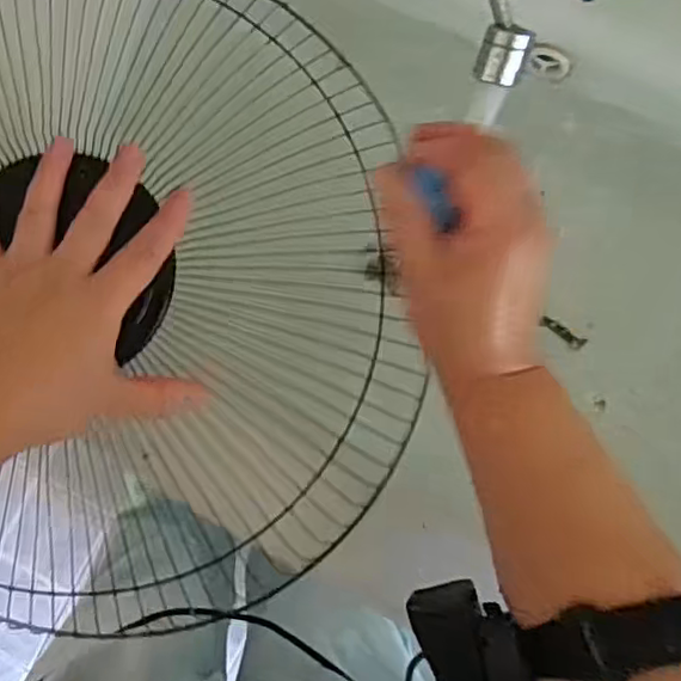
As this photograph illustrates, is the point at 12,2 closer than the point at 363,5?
Yes

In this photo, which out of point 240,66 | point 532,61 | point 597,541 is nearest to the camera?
point 597,541

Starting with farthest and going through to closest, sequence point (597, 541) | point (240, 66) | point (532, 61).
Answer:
point (532, 61), point (240, 66), point (597, 541)

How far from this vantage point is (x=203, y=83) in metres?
0.363

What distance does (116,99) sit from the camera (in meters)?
0.350

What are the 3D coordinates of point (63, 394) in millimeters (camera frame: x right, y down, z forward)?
(-133, 26, 319)

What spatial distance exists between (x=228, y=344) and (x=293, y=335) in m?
0.035

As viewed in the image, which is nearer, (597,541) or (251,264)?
(597,541)

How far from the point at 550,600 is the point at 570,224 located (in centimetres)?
26.4

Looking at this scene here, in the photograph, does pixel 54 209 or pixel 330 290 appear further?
pixel 330 290

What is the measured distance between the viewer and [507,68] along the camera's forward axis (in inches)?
13.91

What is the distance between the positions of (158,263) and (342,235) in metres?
0.101

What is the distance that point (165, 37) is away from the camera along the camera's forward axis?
0.361m

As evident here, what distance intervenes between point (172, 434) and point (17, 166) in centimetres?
16.2

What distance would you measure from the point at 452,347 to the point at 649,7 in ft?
0.915

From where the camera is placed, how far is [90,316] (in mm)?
322

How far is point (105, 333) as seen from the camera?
1.074 ft

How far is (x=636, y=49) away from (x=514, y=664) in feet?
1.211

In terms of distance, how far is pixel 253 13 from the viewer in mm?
376

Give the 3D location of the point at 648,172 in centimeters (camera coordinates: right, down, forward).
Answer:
(19.2, -11.3, 50.1)

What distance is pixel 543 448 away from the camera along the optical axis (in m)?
0.333

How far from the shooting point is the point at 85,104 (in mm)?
346

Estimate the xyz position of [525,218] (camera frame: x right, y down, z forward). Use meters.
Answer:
(0.079, -0.057, 0.337)
